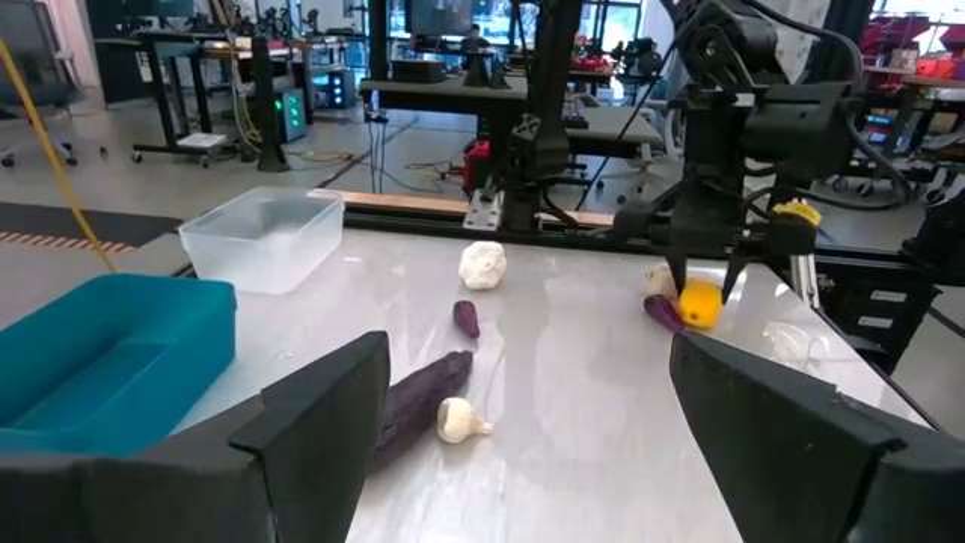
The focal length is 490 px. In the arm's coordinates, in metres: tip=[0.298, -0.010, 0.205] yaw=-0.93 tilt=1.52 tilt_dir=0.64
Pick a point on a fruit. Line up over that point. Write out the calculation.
Fruit: pixel (697, 306)
Spot straight below the gripper: below the image
Error right in the image ≈ 0.216 m
Error up in the image ≈ 0.360 m
Image right, in the arm's axes = (cos(yaw), sin(yaw)) = (cos(-0.93), sin(-0.93)) = (0.598, -0.802)
Image up, in the arm's axes = (-sin(yaw), cos(yaw)) = (0.802, 0.598)
Move = error right · image right + error up · image up = 0.216 · (0.598, -0.802) + 0.360 · (0.802, 0.598) = (0.418, 0.042) m
New position = tip + move = (0.298, -0.010) + (0.418, 0.042) = (0.716, 0.032) m
Distance to move = √(0.418² + 0.042²) = 0.420 m
Lined up before the move (within 0.02 m)? 0.420 ≥ 0.02, so no
